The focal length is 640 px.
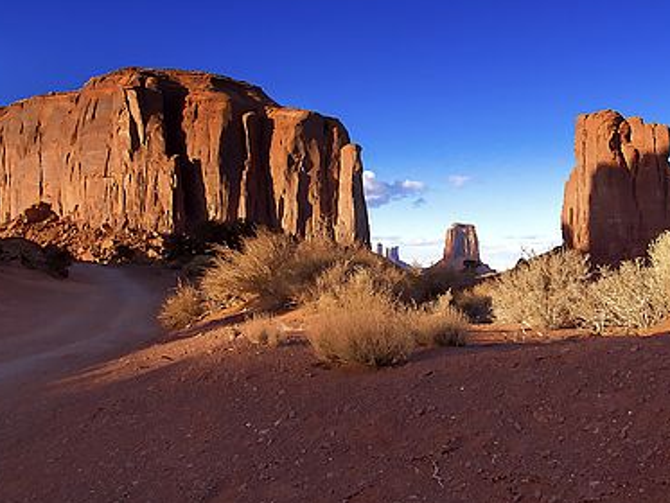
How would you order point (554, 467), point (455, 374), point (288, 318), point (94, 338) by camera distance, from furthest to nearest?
point (94, 338) > point (288, 318) > point (455, 374) > point (554, 467)

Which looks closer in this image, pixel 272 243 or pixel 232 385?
pixel 232 385

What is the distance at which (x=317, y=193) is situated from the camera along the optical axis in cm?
6833

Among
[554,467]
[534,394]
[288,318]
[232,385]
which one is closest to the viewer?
[554,467]

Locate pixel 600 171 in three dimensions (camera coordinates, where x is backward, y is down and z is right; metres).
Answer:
(-47.77, -6.29, 20.71)

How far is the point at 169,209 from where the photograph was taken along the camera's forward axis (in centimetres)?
6465

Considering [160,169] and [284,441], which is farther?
[160,169]

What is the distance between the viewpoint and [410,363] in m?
5.55

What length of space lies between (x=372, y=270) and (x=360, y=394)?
8303mm

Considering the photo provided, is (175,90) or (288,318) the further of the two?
(175,90)

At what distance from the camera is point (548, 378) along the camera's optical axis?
169 inches

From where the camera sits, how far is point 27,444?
18.4 feet

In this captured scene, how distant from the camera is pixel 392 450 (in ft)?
13.1

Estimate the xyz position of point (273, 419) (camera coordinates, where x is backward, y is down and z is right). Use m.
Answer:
(-4.94, 1.27, -0.42)

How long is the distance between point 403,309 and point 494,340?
1.32 m

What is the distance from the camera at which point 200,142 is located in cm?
6739

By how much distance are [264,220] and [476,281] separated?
52160mm

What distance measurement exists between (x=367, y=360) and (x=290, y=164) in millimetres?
62991

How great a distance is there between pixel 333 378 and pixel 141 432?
151cm

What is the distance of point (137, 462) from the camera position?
15.6ft

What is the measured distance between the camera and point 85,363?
380 inches

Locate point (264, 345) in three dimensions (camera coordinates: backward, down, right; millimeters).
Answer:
(-7208, 1039, -694)

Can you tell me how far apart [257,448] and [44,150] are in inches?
3099
